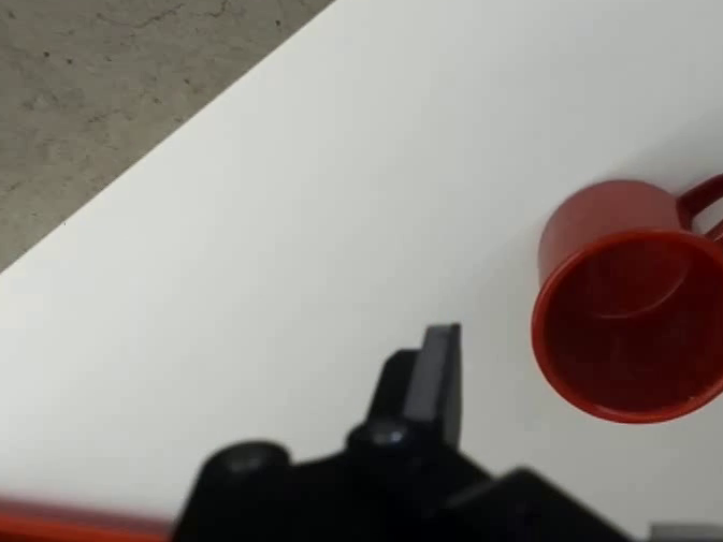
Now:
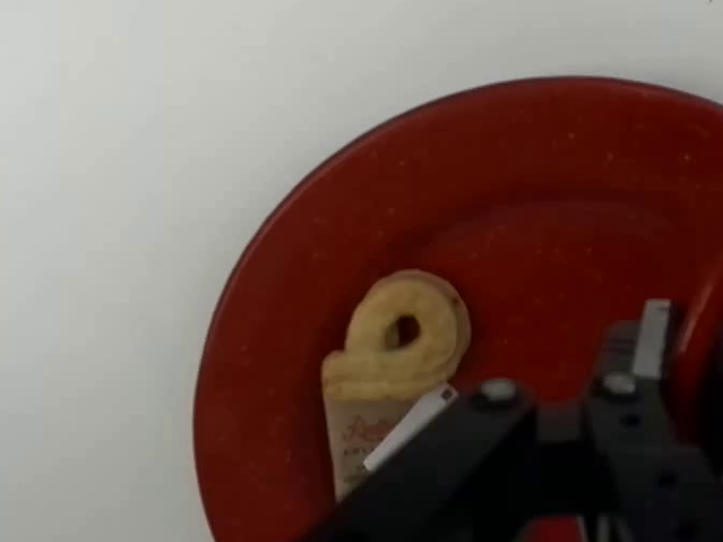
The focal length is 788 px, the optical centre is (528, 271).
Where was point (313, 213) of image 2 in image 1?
out of view
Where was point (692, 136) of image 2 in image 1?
out of view
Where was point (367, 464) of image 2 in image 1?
out of view
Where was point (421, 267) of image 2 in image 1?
out of view
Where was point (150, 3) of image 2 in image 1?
out of view
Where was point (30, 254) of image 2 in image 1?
[654, 98]
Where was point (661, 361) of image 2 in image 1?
on the gripper
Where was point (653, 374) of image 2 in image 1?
on the gripper
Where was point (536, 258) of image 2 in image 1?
out of view
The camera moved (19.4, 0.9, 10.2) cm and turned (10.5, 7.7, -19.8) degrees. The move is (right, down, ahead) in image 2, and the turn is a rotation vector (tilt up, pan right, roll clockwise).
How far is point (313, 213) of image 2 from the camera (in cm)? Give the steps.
Match in image 1: out of view, so can't triangulate
Depth by eye ≈ 25.8 cm
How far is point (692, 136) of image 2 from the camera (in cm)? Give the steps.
Match in image 1: out of view, so can't triangulate
Depth by eye ≈ 24.3 cm
